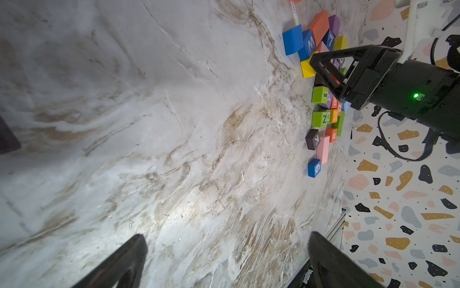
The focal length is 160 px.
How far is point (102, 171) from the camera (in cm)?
13.0
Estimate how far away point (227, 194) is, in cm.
22.1
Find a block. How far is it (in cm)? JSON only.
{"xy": [293, 39], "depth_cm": 23.2}
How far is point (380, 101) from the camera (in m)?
0.21
